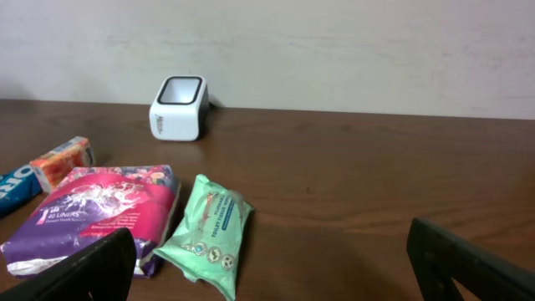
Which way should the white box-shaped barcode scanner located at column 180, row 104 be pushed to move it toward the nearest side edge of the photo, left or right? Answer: left
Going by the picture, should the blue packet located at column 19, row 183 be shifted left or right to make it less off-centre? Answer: right
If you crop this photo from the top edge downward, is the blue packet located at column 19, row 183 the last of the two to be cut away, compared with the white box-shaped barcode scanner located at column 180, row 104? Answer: yes
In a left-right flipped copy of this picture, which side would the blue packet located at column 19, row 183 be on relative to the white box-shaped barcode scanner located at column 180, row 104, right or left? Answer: right
